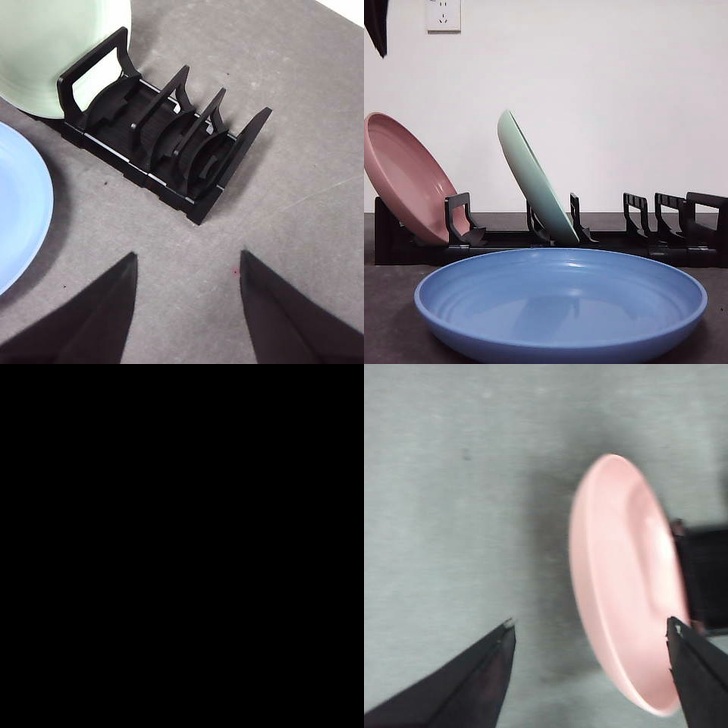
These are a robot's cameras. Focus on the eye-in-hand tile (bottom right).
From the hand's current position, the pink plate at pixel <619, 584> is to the right.
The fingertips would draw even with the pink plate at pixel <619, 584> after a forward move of 0.17 meters.
